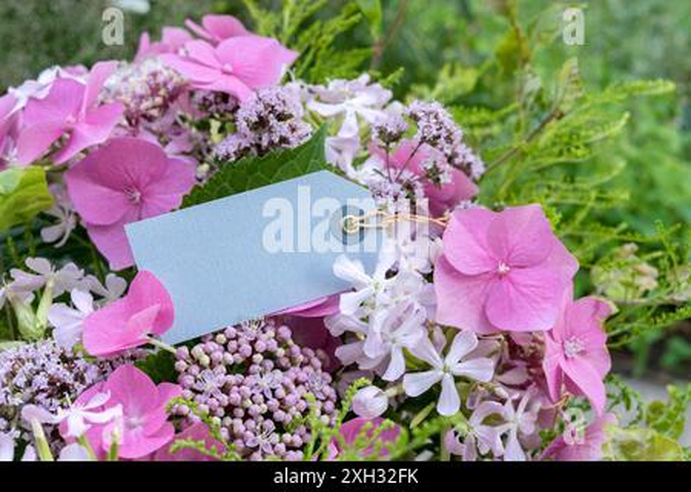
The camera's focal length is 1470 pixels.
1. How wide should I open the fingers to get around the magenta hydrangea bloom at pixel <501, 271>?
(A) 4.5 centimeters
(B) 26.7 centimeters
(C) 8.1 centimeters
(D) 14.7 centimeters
(A)
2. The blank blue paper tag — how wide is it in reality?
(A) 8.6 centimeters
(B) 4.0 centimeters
(B)
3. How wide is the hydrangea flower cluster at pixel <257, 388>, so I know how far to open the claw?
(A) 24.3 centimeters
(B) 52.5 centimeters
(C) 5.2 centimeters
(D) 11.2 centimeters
(C)
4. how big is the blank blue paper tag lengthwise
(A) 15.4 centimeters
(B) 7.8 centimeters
(B)
